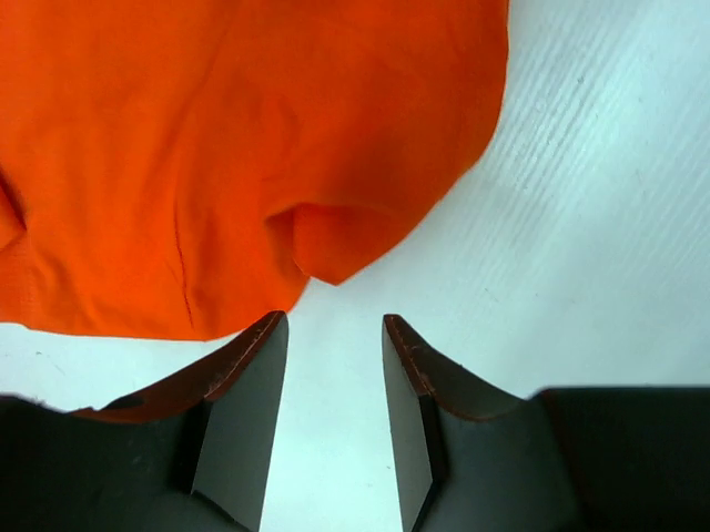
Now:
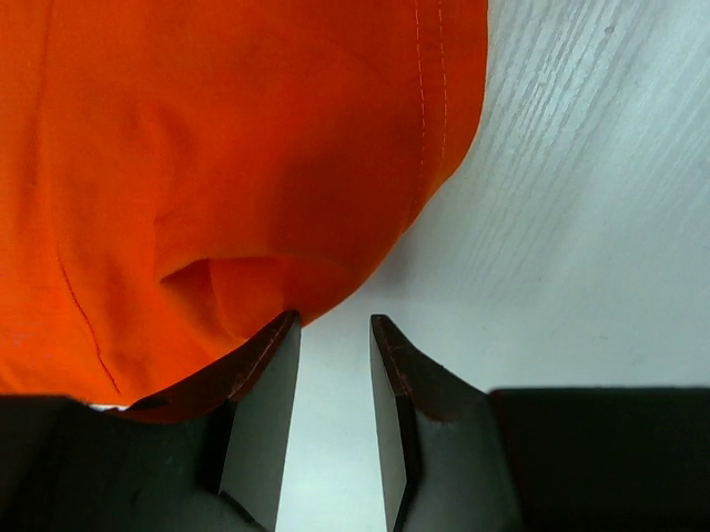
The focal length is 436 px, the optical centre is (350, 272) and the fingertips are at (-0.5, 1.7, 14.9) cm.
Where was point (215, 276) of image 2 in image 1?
[298, 223]
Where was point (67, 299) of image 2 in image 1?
[169, 241]
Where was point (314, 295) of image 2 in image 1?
[368, 243]
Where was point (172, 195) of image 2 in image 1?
[278, 163]
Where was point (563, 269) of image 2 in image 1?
[546, 244]
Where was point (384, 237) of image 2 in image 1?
[424, 204]
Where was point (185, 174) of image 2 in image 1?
[290, 149]
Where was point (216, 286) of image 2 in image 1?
[298, 231]
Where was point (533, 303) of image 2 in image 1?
[523, 270]
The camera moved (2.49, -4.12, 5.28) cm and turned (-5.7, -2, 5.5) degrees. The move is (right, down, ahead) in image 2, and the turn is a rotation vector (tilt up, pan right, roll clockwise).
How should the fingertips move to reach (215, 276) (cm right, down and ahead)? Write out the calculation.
Same point in image 1: (298, 223)
Lens distortion: small
Corrected for the turn = (298, 223) rotated by (5.7, 2, -5.5) degrees = (306, 183)
Disparity in y = 183 − 276 = -93 px
Pixels from centre = 183 − 272 = -89 px
Depth = (focal length × move down − pixels from centre × move ahead) / disparity = (436 × (-4.12) − (-89) × 5.28) / (-93) = (-1796.32 − (-469.92)) / (-93) = -1326.4 / (-93) = 14.3 cm
Right of the camera = (x − centre x) × depth / focal length = (215 − 350) × 14.3 / 436 = -4.4 cm
Down from the camera = (y − centre y) × depth / focal length = (276 − 272) × 14.3 / 436 = 0.1 cm
From the fingertips = (right, down, depth) − fingertips = (-4.4, 0.1, 14.3) − (-0.5, 1.7, 14.9) = (-3.9, -1.6, -0.6) cm
Would closing now pinch that exact spot? maybe
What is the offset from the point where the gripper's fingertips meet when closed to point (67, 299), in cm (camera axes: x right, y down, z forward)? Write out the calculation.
Same point in image 1: (169, 241)
Lens distortion: small
Corrected for the turn = (169, 241) rotated by (5.7, 2, -5.5) degrees = (181, 215)
Disparity in x = 181 − 67 = 114 px
Pixels from centre = 181 − 350 = -169 px
Depth = (focal length × move right − pixels from centre × move ahead) / disparity = (436 × 2.49 − (-169) × 5.28) / 114 = (1085.64 − (-892.32)) / 114 = 1977.96 / 114 = 17.4 cm
Right of the camera ≈ -11.5 cm
Down from the camera ≈ 1.1 cm
From the fingertips = (right, down, depth) − fingertips = (-11.5, 1.1, 17.4) − (-0.5, 1.7, 14.9) = (-11.0, -0.6, 2.5) cm
Would closing now pinch that exact spot? no
